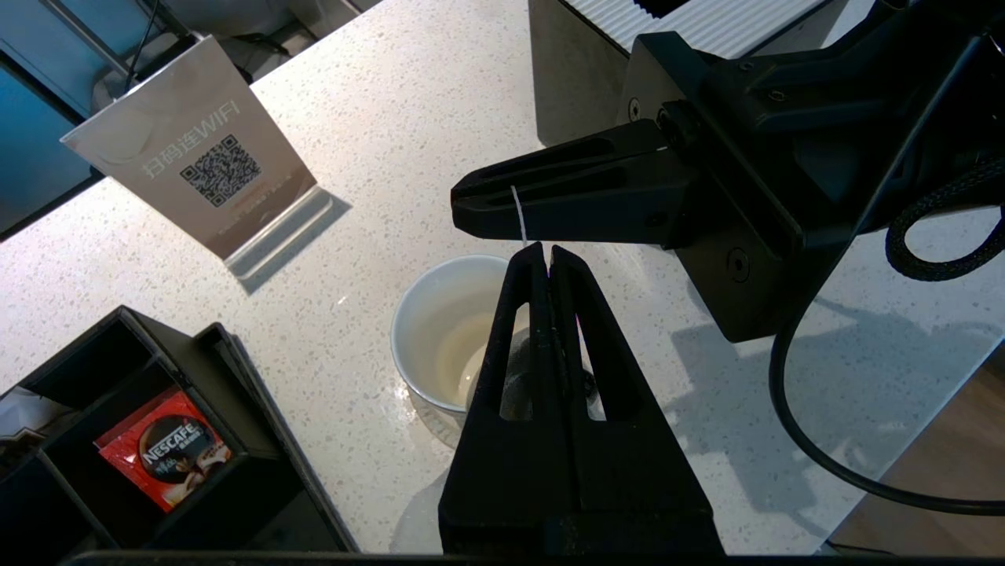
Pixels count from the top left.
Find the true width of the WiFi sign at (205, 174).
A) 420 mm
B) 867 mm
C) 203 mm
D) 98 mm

D

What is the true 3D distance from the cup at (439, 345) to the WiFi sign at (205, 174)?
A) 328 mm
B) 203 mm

B

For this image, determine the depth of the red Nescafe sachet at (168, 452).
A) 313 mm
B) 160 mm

A

